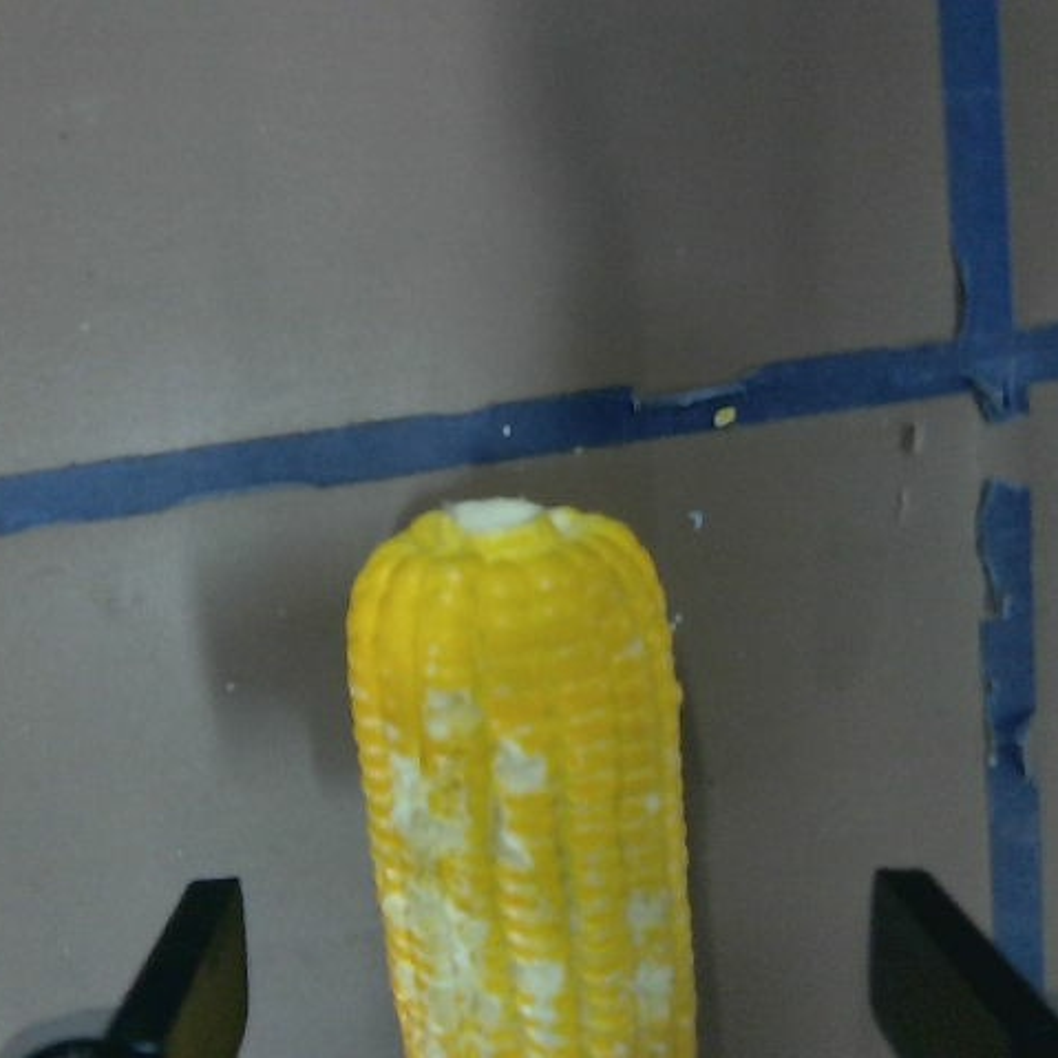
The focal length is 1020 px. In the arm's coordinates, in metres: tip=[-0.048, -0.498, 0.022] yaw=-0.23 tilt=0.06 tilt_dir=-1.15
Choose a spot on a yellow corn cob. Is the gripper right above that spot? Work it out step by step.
Yellow corn cob: at (515, 692)
Going straight down, the gripper lands at: (549, 899)
Gap right in the image ≈ -0.006 m
Gap up in the image ≈ 0.040 m
Image right, in the arm's axes = (cos(yaw), sin(yaw)) = (cos(-0.23), sin(-0.23)) = (0.974, -0.228)
Image up, in the arm's axes = (-sin(yaw), cos(yaw)) = (0.228, 0.974)
Move = gap right × image right + gap up × image up = -0.006 × (0.974, -0.228) + 0.040 × (0.228, 0.974) = (0.003, 0.040) m
Target = tip + move = (-0.048, -0.498) + (0.003, 0.040) = (-0.045, -0.458) m
Distance to move = √(0.003² + 0.040²) = 0.040 m
Lined up (within 0.02 m)? 0.040 ≥ 0.02, so no
